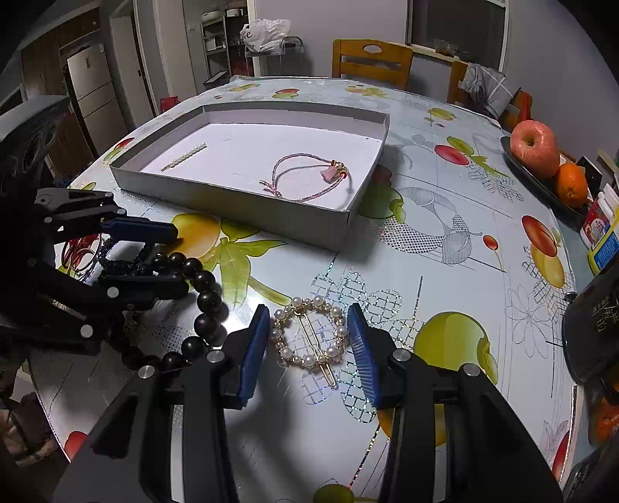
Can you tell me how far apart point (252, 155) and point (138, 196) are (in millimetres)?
139

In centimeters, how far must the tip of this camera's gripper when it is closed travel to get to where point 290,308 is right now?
1.2

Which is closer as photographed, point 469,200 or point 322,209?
point 322,209

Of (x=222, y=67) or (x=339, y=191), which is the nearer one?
(x=339, y=191)

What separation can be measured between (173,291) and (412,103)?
535 mm

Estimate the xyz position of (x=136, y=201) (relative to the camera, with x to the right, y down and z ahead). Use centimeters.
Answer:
(-18.7, -5.7, 20.9)

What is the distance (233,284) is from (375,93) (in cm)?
51.4

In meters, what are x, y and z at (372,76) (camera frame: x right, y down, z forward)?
(0.323, -0.873, 0.904)

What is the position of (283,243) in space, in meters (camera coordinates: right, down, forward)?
(-0.016, -0.007, 0.163)

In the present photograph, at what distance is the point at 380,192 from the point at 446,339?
0.134 m

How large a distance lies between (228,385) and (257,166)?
0.208 meters

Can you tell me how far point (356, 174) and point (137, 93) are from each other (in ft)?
11.831

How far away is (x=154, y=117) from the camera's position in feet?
8.059

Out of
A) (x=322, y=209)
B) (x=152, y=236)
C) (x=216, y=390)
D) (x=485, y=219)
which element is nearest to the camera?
(x=216, y=390)

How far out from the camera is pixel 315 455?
0.082 metres

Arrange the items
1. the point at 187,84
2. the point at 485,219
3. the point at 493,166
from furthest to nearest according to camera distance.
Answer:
the point at 187,84 > the point at 493,166 > the point at 485,219

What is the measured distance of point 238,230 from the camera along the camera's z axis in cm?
17.3

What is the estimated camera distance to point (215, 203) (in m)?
0.167

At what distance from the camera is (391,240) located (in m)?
0.163

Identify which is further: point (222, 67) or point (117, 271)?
point (222, 67)

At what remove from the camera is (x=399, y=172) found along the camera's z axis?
8.62 inches

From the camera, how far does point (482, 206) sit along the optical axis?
0.616 ft

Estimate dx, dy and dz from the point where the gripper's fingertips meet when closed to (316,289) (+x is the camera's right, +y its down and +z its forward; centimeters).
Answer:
(0.5, -1.6, 1.1)

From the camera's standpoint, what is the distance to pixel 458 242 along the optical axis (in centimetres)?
16.0

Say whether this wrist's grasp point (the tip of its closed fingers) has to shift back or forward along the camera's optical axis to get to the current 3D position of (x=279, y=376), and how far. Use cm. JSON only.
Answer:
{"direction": "back", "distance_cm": 2.1}

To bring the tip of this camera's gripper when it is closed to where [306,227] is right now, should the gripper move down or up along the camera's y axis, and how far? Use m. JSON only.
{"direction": "up", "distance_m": 0.053}

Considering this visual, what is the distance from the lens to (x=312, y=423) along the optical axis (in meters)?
0.093
